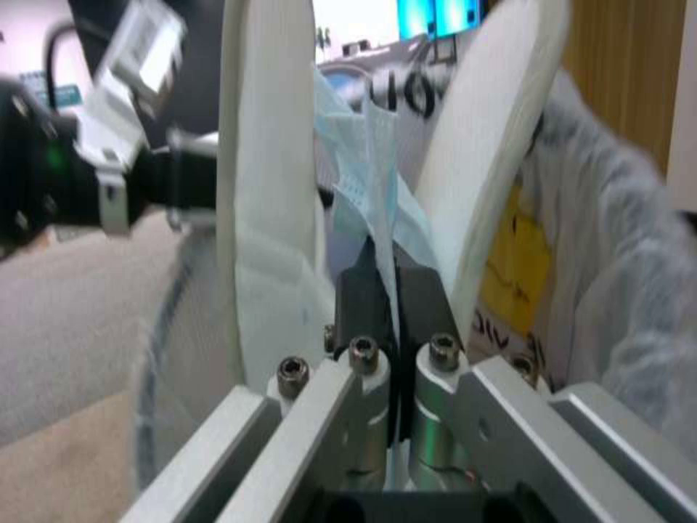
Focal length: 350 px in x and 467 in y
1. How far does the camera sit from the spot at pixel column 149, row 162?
19.7 cm
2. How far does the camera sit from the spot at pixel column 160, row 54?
20.1 cm
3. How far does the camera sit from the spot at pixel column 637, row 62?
63.2 cm
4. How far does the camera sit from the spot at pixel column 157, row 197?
20.2 cm
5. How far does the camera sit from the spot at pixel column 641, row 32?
61.9 cm
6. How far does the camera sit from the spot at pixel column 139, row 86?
19.8 cm
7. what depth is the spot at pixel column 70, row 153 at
17.9 cm
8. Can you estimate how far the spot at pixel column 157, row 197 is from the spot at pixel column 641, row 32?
80.2 cm
